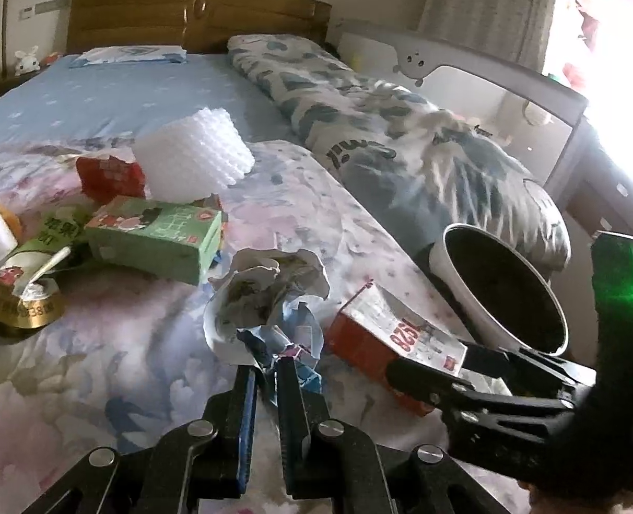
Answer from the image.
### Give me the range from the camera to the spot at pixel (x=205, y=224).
7.8 in

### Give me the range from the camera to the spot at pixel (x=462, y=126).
30.7 in

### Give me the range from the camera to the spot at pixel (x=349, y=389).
7.2 in

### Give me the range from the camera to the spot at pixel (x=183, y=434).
2.6 in

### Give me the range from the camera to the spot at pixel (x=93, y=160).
8.3 in

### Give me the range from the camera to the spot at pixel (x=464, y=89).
40.9 in

